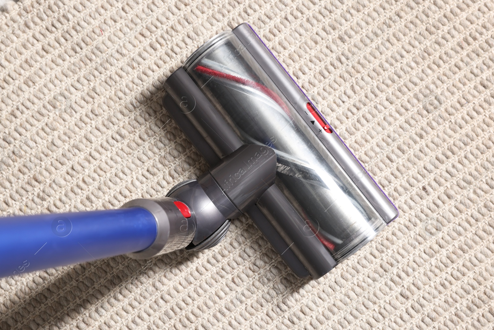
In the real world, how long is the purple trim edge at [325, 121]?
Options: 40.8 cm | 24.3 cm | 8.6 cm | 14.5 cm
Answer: 24.3 cm
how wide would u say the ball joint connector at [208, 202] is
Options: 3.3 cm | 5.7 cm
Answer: 5.7 cm
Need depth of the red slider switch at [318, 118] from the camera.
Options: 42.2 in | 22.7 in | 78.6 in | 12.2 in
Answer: 22.7 in
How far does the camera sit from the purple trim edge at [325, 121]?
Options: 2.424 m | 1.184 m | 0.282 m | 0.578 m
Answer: 0.578 m
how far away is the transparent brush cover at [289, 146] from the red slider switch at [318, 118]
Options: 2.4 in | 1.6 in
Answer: 1.6 in
